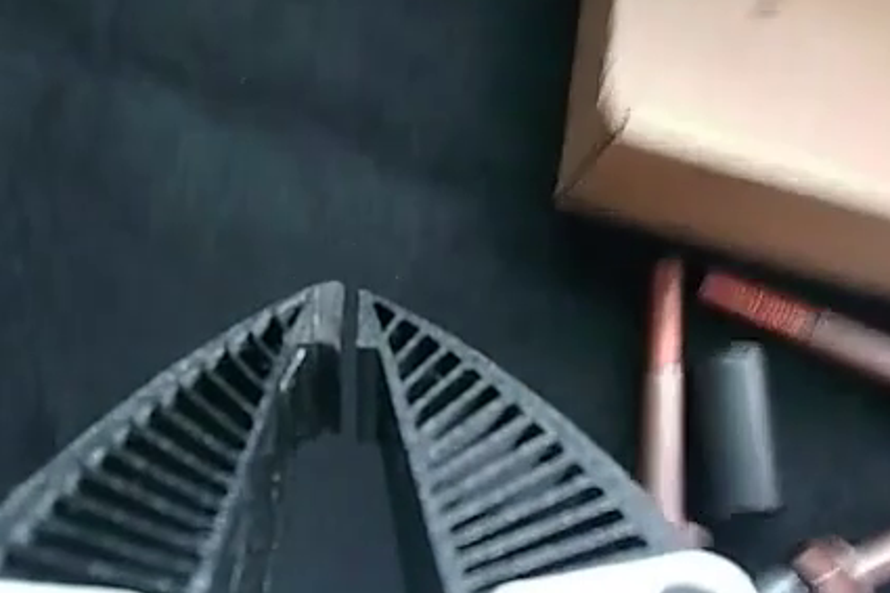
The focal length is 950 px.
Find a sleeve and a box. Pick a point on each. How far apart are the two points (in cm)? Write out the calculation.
Sleeve: at (736, 428), depth ≈ 19.6 cm
Box: at (767, 212), depth ≈ 20.4 cm
Difference across the image ≈ 4.5 cm
Depth difference = 20.4 - 19.6 = 0.8 cm
Distance = sqrt(difference across the image^2 + depth difference^2) = sqrt(4.5^2 + 0.8^2) = 4.6 cm
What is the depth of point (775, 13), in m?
0.266
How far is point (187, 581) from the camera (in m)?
0.083
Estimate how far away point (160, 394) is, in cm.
10.4
